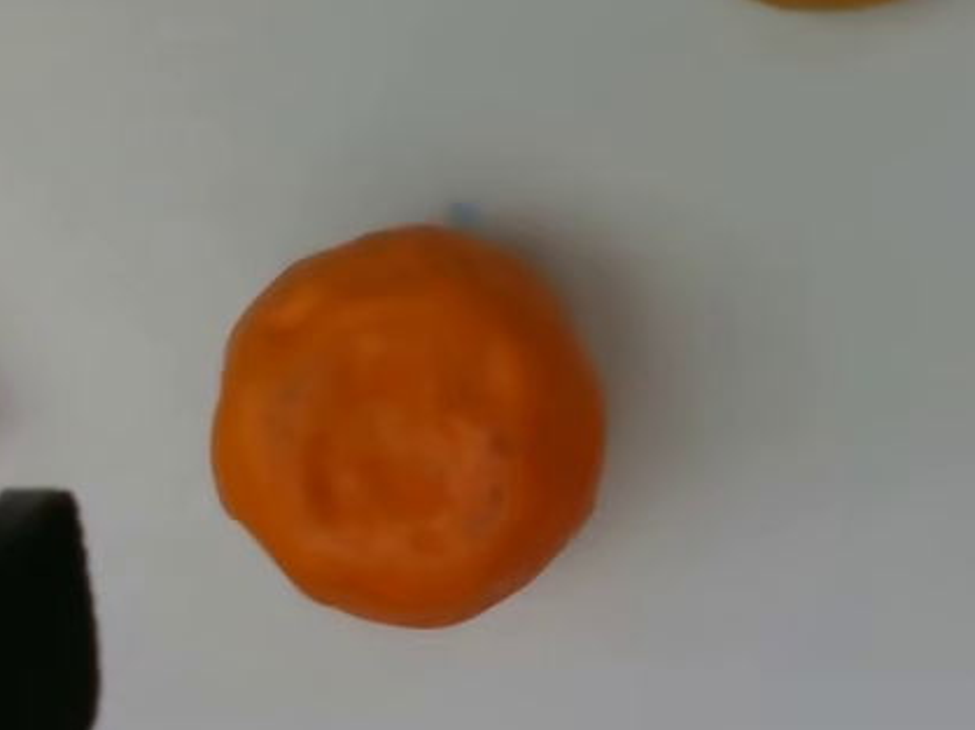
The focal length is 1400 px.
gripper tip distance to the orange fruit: 13.4 centimetres
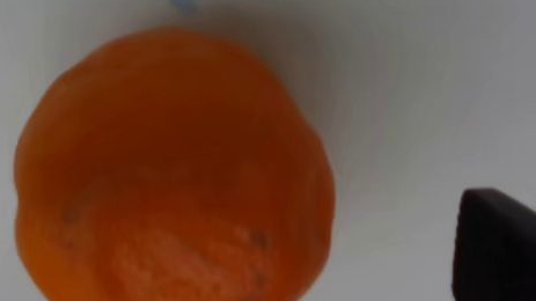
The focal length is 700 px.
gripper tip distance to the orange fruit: 2.5 centimetres
